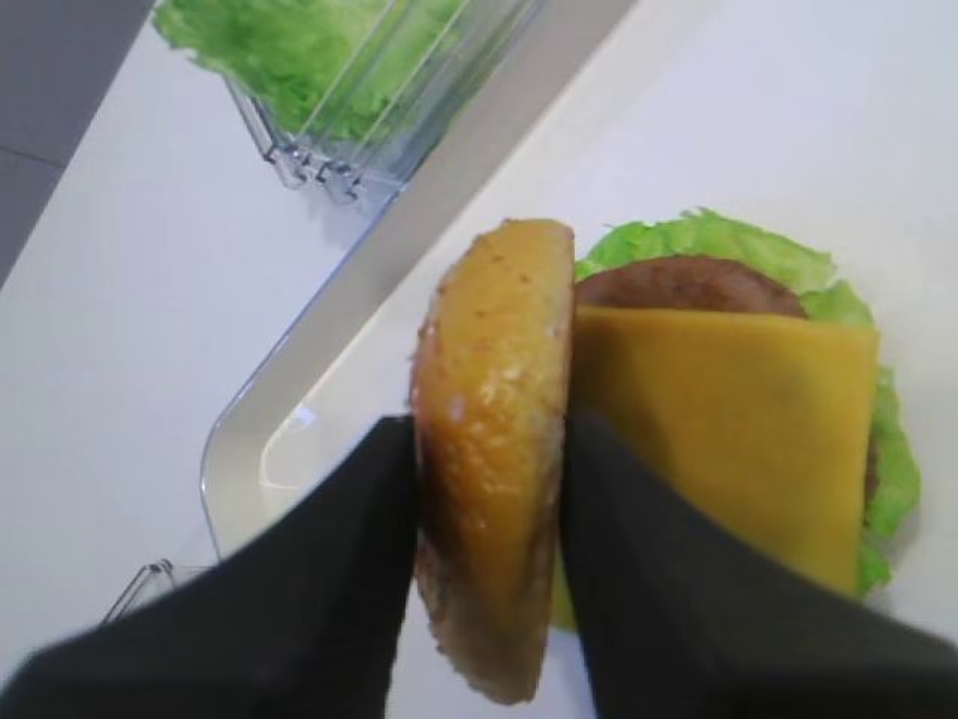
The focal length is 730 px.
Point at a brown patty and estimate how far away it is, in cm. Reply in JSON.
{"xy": [681, 283], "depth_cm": 17.3}
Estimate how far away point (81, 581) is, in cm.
46.0
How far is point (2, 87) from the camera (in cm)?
84.4
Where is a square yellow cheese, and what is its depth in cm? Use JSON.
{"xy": [734, 427], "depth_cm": 16.2}
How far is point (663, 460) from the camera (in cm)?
17.1
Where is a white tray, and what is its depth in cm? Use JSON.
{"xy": [256, 466], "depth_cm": 35.1}
